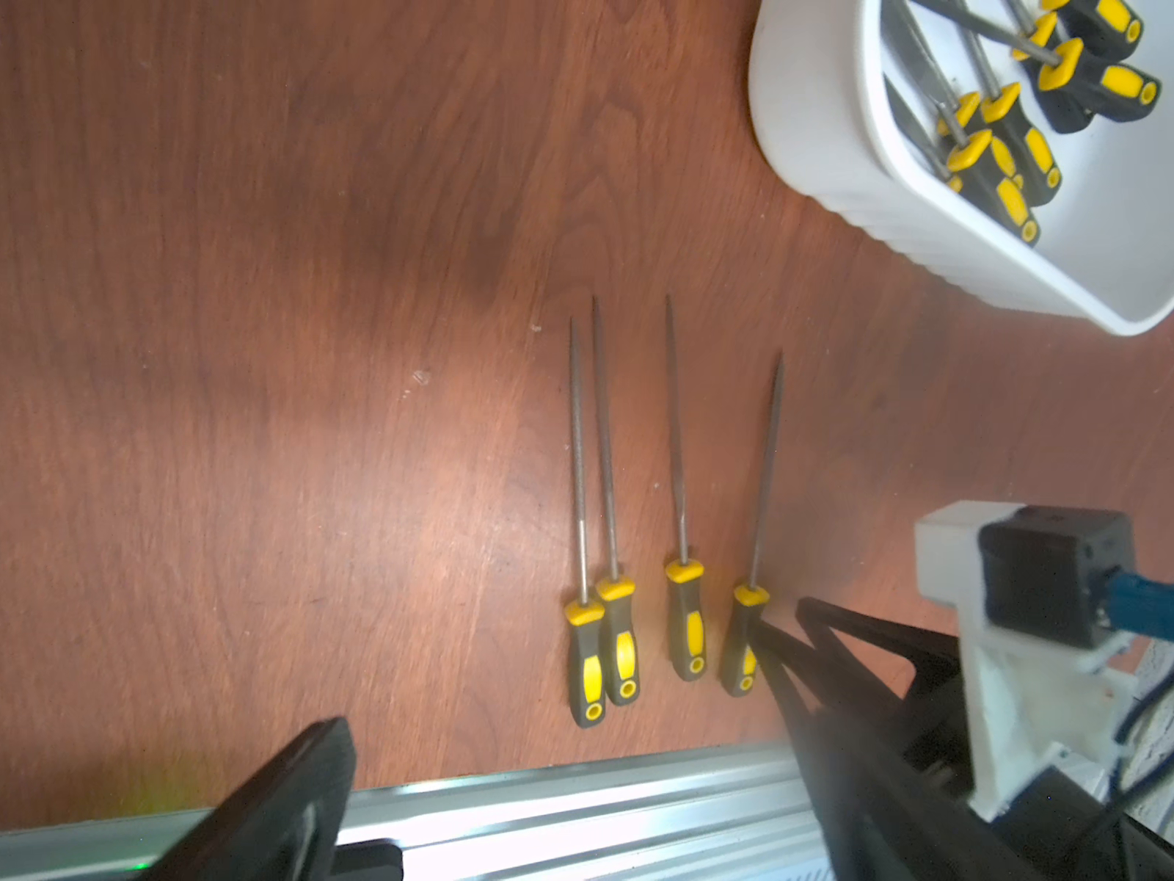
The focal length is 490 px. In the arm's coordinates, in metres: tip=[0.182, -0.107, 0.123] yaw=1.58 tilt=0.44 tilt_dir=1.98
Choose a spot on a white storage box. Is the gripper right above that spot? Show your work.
White storage box: at (1134, 215)
Where the gripper would land: (469, 505)
Error right in the picture: about 0.335 m
Error up in the picture: about 0.108 m
Picture right, in the arm's axes = (cos(yaw), sin(yaw)) = (cos(1.58), sin(1.58)) = (-0.009, 1.000)
Picture up, in the arm's axes = (-sin(yaw), cos(yaw)) = (-1.000, -0.009)
Move = error right * picture right + error up * picture up = 0.335 * (-0.009, 1.000) + 0.108 * (-1.000, -0.009) = (-0.111, 0.334) m
Goal = tip + move = (0.182, -0.107) + (-0.111, 0.334) = (0.071, 0.227) m
Length of the move = sqrt((-0.111)^2 + 0.334^2) = 0.352 m
Lined up (within 0.02 m)? 0.352 >= 0.02, so no
